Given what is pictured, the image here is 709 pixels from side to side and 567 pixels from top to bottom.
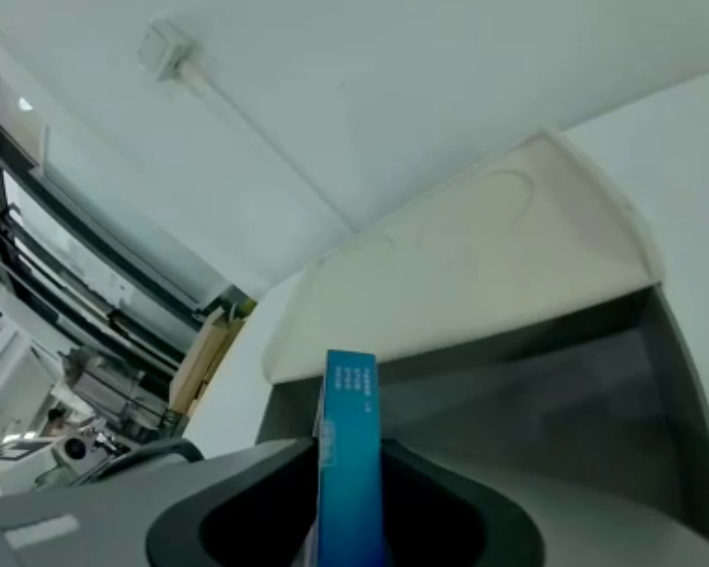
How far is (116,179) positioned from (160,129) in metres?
0.224

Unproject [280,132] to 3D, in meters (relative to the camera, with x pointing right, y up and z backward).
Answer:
(-0.129, 0.267, -0.457)

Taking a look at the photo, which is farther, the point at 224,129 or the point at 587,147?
the point at 224,129

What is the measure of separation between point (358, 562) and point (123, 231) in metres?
1.671

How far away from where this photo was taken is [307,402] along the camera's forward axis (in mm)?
225

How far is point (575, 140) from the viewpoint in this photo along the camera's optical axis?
0.277m

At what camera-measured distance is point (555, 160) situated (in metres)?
0.139

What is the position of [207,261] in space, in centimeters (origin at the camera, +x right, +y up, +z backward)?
(-39.3, 6.4, -69.9)

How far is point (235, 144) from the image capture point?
48.1cm

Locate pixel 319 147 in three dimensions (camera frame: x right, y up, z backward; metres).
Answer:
(-0.061, 0.239, -0.468)

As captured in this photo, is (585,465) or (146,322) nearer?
(585,465)

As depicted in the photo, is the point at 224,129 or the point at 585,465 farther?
the point at 224,129

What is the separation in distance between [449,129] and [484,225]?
0.345 m

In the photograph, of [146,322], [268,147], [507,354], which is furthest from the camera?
[146,322]

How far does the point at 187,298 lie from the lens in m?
1.440

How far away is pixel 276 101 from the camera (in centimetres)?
42.0

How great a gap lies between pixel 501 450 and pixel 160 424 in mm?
3262

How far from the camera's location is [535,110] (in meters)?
0.359

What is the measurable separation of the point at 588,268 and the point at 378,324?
110 mm

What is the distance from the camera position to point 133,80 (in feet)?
1.305

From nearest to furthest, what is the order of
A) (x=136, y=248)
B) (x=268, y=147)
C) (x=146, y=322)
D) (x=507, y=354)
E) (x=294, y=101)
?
(x=507, y=354)
(x=294, y=101)
(x=268, y=147)
(x=136, y=248)
(x=146, y=322)

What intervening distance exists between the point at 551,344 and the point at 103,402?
10.759 feet

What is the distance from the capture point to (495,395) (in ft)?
0.495
